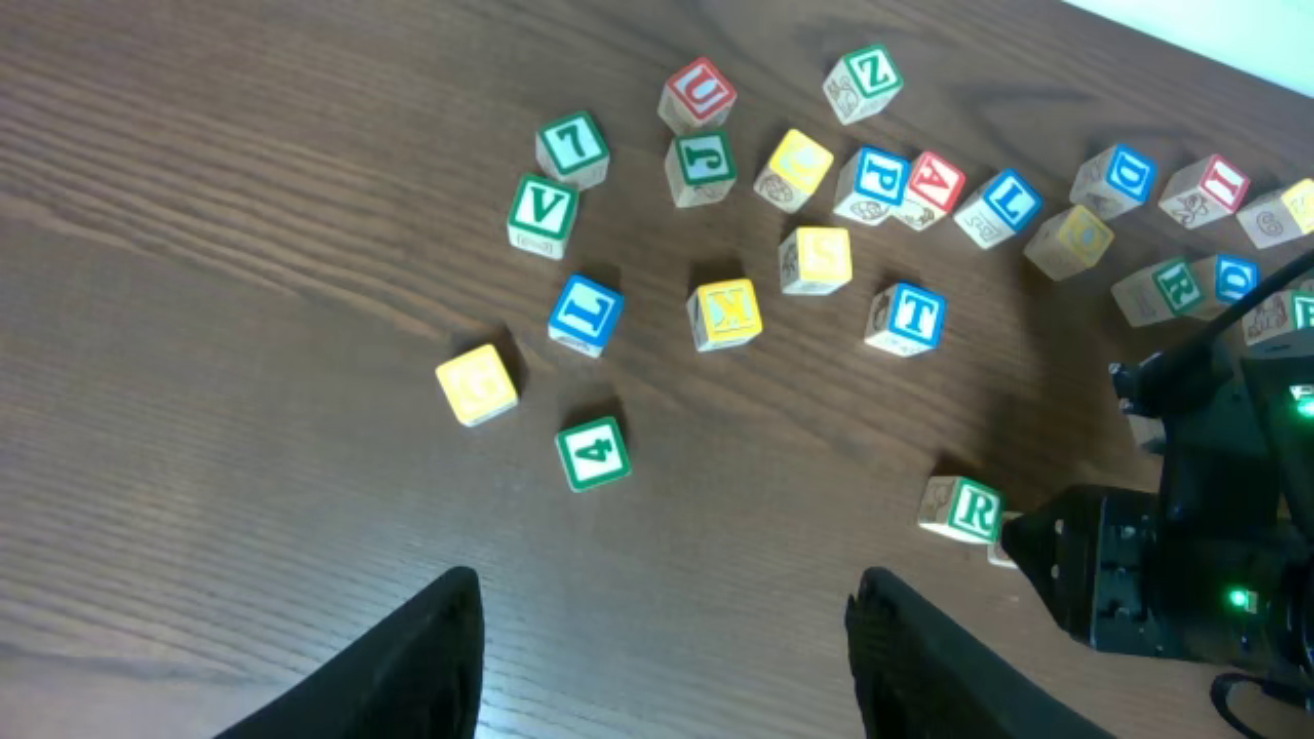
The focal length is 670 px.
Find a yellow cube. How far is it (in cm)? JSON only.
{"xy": [477, 382], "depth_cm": 32.3}
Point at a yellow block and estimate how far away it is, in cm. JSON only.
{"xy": [801, 161], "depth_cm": 37.2}
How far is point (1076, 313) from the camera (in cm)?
42.2
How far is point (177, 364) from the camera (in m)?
0.33
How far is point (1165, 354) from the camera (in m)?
0.29
